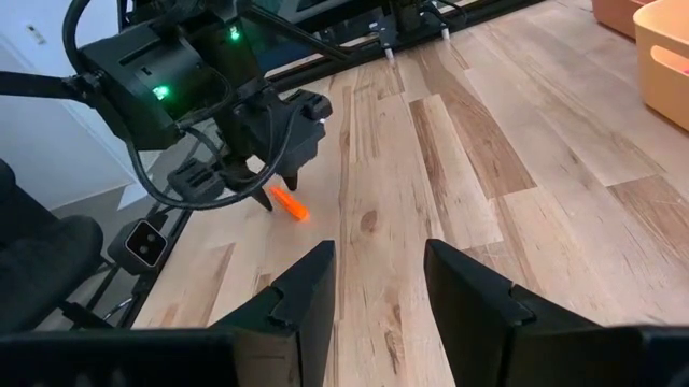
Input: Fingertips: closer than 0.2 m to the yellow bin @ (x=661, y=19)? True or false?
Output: False.
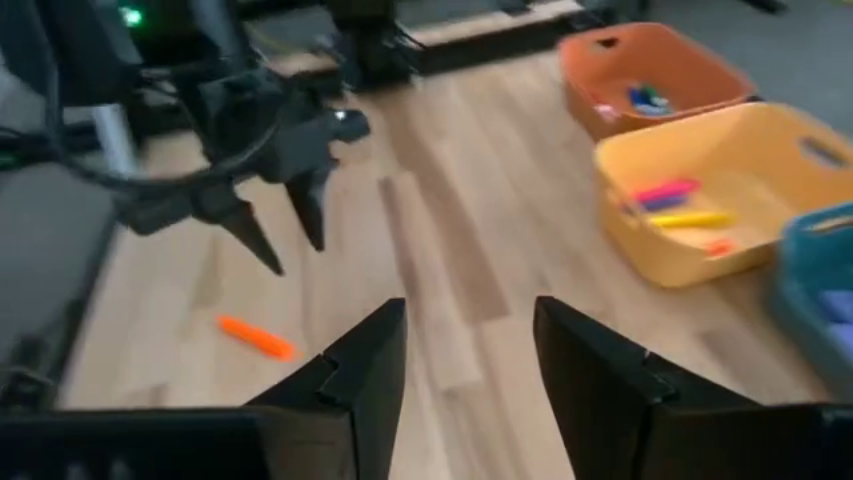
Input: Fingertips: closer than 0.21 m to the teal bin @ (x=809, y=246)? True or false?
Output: False.
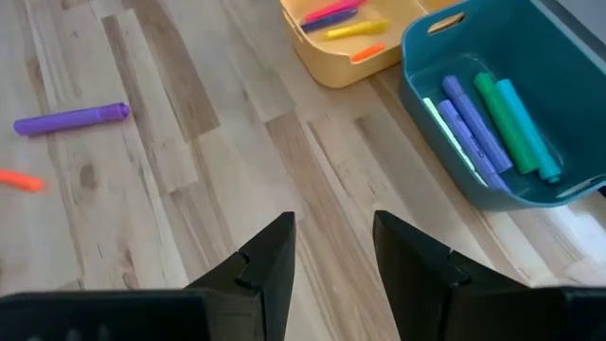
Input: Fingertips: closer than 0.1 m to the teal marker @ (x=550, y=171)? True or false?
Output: False.
